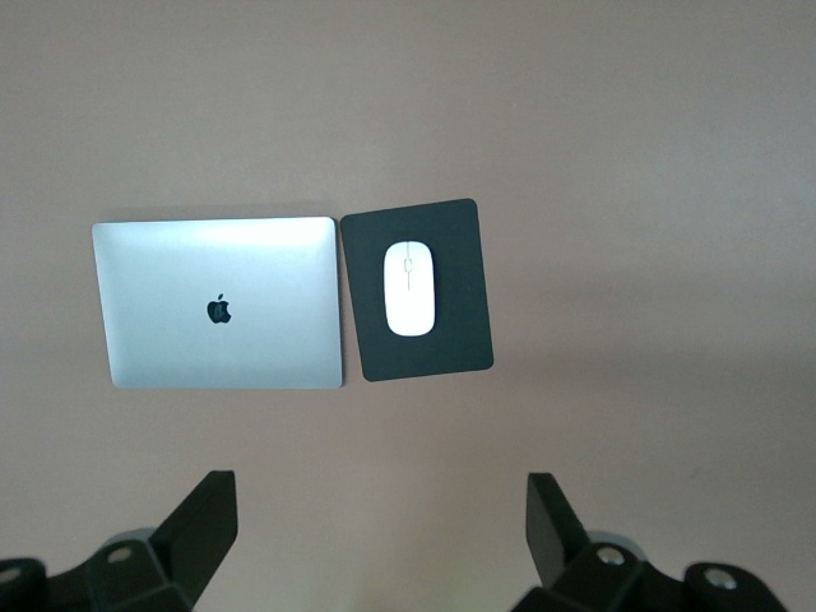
Centering the claw on the white mouse means moving it 0.7 centimeters to the right and 8.3 centimeters up.
Ignoring sideways offset, the white mouse is ahead of the fingertips along the gripper's pointing direction by 42.1 centimeters.
